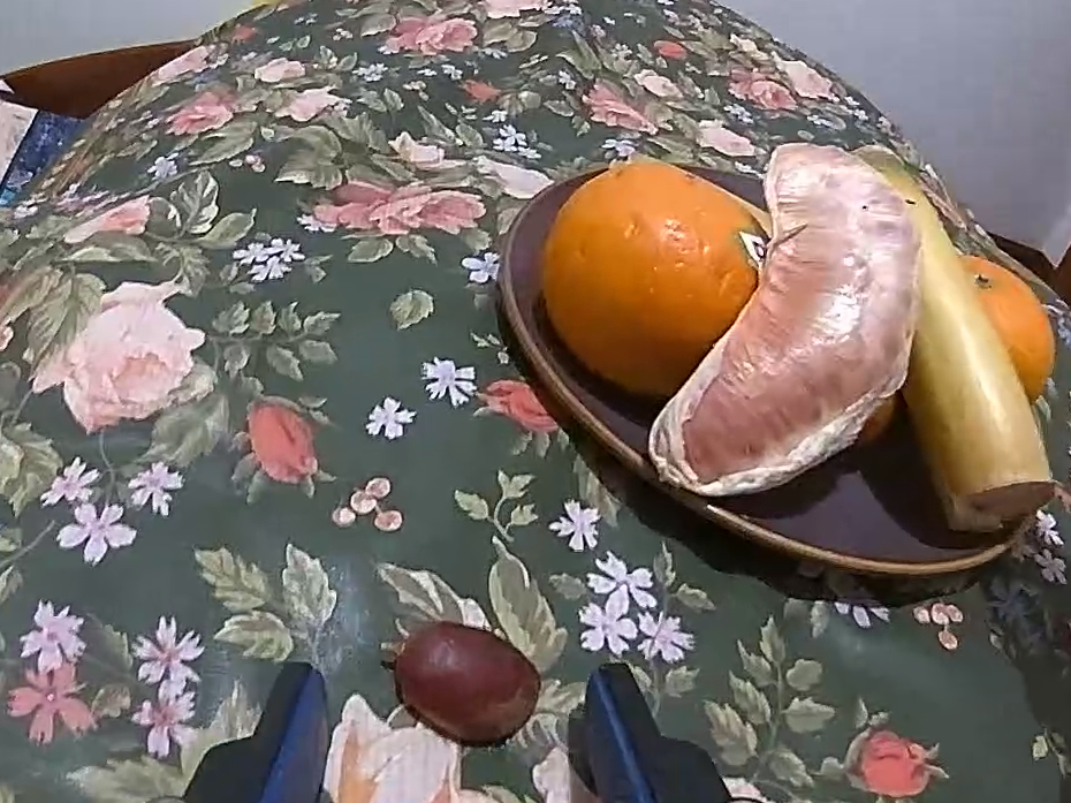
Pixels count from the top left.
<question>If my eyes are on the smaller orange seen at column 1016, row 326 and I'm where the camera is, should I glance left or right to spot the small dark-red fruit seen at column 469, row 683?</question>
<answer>left</answer>
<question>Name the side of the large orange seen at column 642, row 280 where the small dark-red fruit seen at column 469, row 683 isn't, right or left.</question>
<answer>right</answer>
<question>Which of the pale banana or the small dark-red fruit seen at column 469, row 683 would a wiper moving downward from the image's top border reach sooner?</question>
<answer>the pale banana</answer>
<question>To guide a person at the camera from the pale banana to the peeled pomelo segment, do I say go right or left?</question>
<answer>left</answer>
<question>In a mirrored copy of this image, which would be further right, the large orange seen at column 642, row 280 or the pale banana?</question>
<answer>the large orange</answer>
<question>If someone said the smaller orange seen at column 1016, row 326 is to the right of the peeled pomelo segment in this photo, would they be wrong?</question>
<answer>no</answer>
